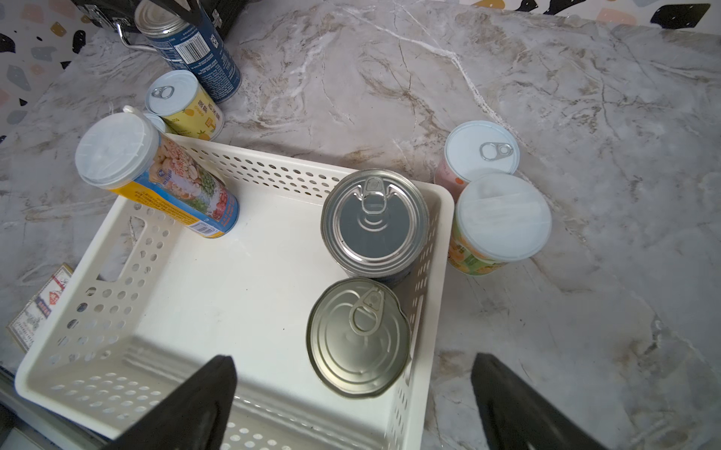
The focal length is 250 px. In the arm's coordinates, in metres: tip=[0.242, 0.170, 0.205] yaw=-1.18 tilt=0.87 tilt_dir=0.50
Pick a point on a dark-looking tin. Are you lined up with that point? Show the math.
Dark-looking tin: pixel (359, 330)
Where the gripper would land, going straight down: (372, 354)
Gap right in the image ≈ -0.008 m
Gap up in the image ≈ 0.014 m
Image right, in the arm's axes = (cos(yaw), sin(yaw)) = (cos(-1.18), sin(-1.18)) = (0.381, -0.925)
Image up, in the arm's axes = (-sin(yaw), cos(yaw)) = (0.925, 0.381)
Move = gap right × image right + gap up × image up = -0.008 × (0.381, -0.925) + 0.014 × (0.925, 0.381) = (0.010, 0.013) m
Goal = tip + move = (0.242, 0.170) + (0.010, 0.013) = (0.252, 0.183) m
Length of the move = √(0.010² + 0.013²) = 0.016 m
Lined up (within 0.02 m)? 0.016 < 0.02, so yes
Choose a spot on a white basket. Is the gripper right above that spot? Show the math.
White basket: pixel (201, 297)
Where the gripper would land, going straight down: (372, 354)
Gap right in the image ≈ -0.212 m
Gap up in the image ≈ 0.050 m
Image right, in the arm's axes = (cos(yaw), sin(yaw)) = (cos(-1.18), sin(-1.18)) = (0.381, -0.925)
Image up, in the arm's axes = (-sin(yaw), cos(yaw)) = (0.925, 0.381)
Move = gap right × image right + gap up × image up = -0.212 × (0.381, -0.925) + 0.050 × (0.925, 0.381) = (-0.035, 0.215) m
Goal = tip + move = (0.242, 0.170) + (-0.035, 0.215) = (0.207, 0.385) m
Length of the move = √((-0.035)² + 0.215²) = 0.218 m
Lined up (within 0.02 m)? 0.218 ≥ 0.02, so no
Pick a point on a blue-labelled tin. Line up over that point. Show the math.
Blue-labelled tin: pixel (189, 44)
Where the gripper would land, going straight down: (372, 354)
Gap right in the image ≈ -0.231 m
Gap up in the image ≈ 0.337 m
Image right, in the arm's axes = (cos(yaw), sin(yaw)) = (cos(-1.18), sin(-1.18)) = (0.381, -0.925)
Image up, in the arm's axes = (-sin(yaw), cos(yaw)) = (0.925, 0.381)
Move = gap right × image right + gap up × image up = -0.231 × (0.381, -0.925) + 0.337 × (0.925, 0.381) = (0.224, 0.342) m
Goal = tip + move = (0.242, 0.170) + (0.224, 0.342) = (0.466, 0.512) m
Length of the move = √(0.224² + 0.342²) = 0.409 m
Lined up before the move (within 0.02 m)? 0.409 ≥ 0.02, so no
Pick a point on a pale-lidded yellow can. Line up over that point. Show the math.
Pale-lidded yellow can: pixel (176, 97)
Where the gripper would land, going straight down: (372, 354)
Gap right in the image ≈ -0.258 m
Gap up in the image ≈ 0.286 m
Image right, in the arm's axes = (cos(yaw), sin(yaw)) = (cos(-1.18), sin(-1.18)) = (0.381, -0.925)
Image up, in the arm's axes = (-sin(yaw), cos(yaw)) = (0.925, 0.381)
Move = gap right × image right + gap up × image up = -0.258 × (0.381, -0.925) + 0.286 × (0.925, 0.381) = (0.166, 0.348) m
Goal = tip + move = (0.242, 0.170) + (0.166, 0.348) = (0.408, 0.518) m
Length of the move = √(0.166² + 0.348²) = 0.386 m
Lined up before the move (within 0.02 m)? 0.386 ≥ 0.02, so no
